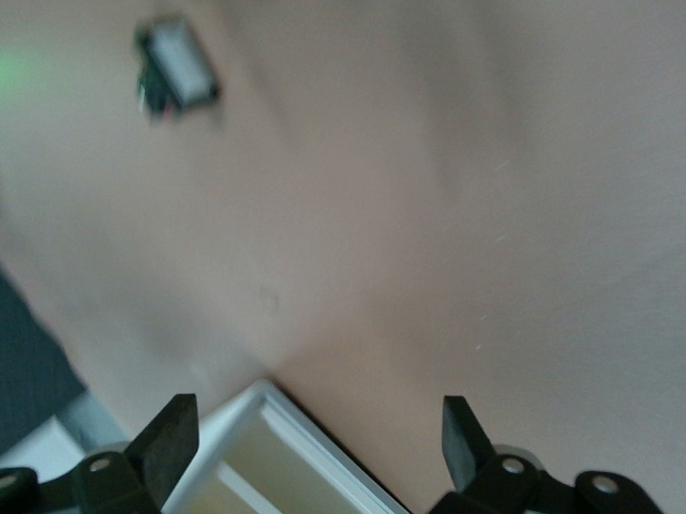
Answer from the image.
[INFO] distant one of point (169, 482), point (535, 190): Point (535, 190).
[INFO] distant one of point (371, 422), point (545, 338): Point (371, 422).
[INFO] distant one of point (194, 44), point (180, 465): Point (194, 44).
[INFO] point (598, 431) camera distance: 10.7 inches.
